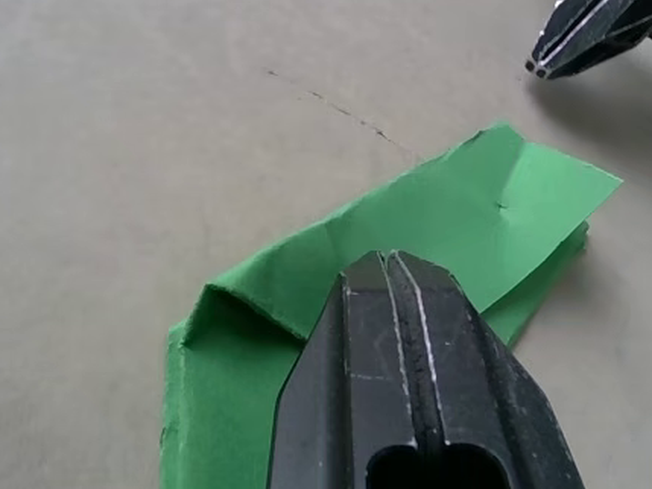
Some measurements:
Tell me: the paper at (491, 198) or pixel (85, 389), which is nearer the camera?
pixel (85, 389)

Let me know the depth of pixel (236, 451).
8 cm

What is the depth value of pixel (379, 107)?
14 cm

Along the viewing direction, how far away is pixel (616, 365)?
13 cm

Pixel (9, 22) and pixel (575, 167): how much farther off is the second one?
3 cm

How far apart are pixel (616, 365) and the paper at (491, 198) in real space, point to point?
5 cm

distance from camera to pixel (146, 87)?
11 cm

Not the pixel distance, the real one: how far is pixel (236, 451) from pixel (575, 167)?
10 cm

